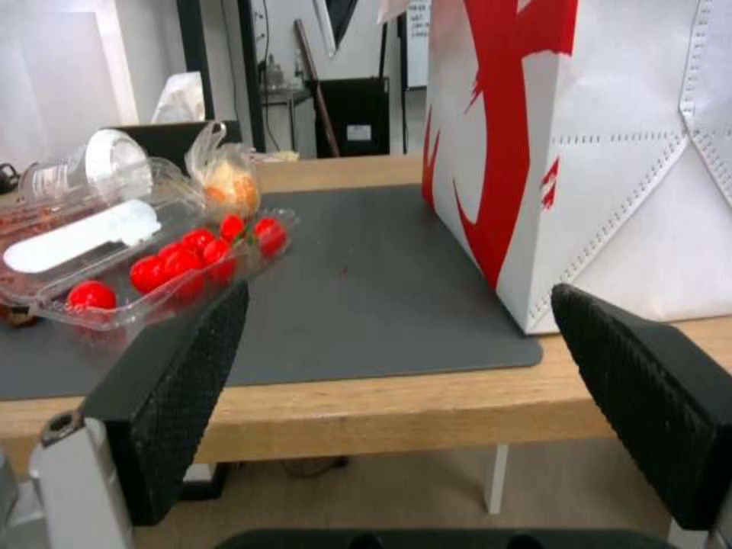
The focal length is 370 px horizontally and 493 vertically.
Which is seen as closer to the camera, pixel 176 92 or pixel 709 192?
pixel 709 192

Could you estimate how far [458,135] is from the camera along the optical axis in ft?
1.017

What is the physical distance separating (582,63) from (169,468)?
0.718 feet

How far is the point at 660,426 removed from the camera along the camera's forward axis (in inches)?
3.13

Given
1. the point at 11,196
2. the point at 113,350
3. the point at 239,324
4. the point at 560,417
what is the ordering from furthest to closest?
the point at 11,196 → the point at 113,350 → the point at 560,417 → the point at 239,324

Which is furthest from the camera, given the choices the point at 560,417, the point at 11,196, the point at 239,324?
the point at 11,196

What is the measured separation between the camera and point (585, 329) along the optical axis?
0.105 metres

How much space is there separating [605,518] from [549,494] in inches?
5.66

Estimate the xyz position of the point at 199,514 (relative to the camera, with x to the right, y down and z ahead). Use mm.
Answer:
(-499, 527, 1082)

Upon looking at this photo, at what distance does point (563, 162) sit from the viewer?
0.200 m

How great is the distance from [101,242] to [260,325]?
187 mm

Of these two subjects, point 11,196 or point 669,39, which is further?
point 11,196

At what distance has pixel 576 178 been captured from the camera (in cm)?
20.4

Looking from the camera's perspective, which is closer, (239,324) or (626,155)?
(239,324)

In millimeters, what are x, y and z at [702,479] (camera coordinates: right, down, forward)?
(64, 29, 71)

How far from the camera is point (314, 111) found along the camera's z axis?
259.1 cm

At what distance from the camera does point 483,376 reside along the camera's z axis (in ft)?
0.686

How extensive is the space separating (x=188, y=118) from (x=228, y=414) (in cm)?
64.8

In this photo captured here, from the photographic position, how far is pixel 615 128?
0.201 meters

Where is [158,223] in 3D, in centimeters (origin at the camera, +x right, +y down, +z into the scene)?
(-21.8, -4.2, 38.1)

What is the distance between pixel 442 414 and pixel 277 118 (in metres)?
1.717

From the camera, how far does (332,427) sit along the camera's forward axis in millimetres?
192

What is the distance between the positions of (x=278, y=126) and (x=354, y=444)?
1.705 m
